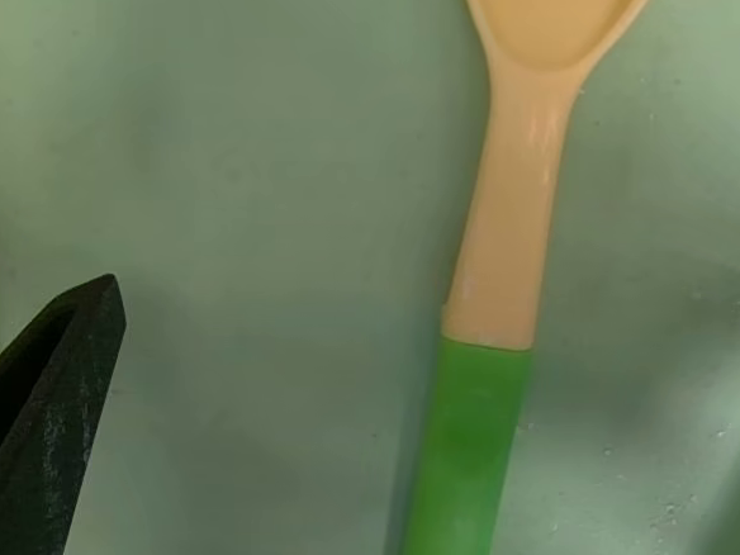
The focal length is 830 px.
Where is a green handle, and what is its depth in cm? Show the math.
Position in the image: (477, 393)
Endpoints: (406, 532), (489, 548)
Size in pixels = sqrt((489 - 406)^2 + (548 - 532)^2) = 85 px
True size: about 1.4 cm
Depth = focal length * true size / size in pixels = 830 * 1.4 / 85 = 13.7 cm
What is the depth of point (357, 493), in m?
0.147
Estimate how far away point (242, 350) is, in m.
0.141
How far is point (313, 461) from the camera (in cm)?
14.6
